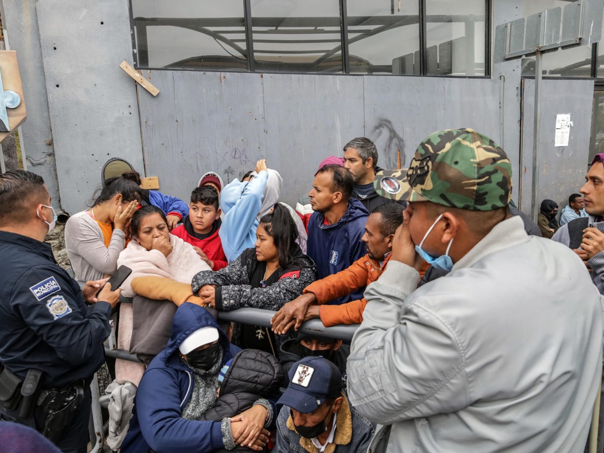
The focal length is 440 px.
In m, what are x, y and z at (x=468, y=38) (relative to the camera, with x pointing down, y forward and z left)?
(-3.45, 8.15, -3.06)

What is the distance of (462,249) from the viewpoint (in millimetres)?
1329

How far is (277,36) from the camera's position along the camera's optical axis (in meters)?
6.72

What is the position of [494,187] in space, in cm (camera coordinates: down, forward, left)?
(-11, 123, -53)

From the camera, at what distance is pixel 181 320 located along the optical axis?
245 cm

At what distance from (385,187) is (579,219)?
184cm

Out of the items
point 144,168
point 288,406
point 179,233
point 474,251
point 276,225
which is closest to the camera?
point 474,251

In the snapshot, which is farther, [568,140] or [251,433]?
[568,140]

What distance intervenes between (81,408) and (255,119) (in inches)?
194

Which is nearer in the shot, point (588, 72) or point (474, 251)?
point (474, 251)

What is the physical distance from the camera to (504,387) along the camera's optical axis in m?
1.11

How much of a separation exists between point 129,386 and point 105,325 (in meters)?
0.53

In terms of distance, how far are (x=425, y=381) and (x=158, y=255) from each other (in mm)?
2336

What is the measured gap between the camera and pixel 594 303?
124 cm

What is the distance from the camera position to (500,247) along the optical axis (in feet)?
4.10

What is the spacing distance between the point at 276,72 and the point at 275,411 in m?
5.38

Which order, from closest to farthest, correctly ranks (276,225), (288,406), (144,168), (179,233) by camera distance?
(288,406) < (276,225) < (179,233) < (144,168)

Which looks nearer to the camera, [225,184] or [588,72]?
[225,184]

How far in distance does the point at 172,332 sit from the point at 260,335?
60 centimetres

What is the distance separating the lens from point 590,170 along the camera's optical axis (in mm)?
2561

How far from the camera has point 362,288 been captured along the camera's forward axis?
2864 millimetres

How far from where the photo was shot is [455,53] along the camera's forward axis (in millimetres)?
8098

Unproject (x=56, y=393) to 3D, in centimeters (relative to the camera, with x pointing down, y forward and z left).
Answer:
(87, 232, 128)
